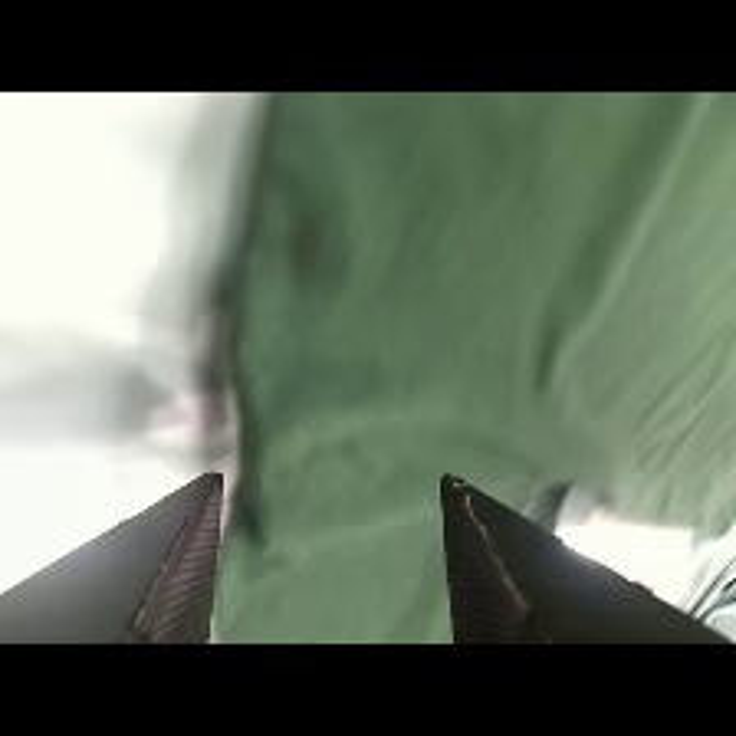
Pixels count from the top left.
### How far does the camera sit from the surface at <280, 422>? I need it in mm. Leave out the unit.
197

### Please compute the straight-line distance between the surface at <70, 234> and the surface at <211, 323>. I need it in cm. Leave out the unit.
3.9

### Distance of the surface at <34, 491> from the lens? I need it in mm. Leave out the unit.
155

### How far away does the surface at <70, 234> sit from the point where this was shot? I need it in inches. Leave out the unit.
5.2

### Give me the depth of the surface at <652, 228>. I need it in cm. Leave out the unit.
28.9

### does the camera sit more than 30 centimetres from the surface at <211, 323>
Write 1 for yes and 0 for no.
0

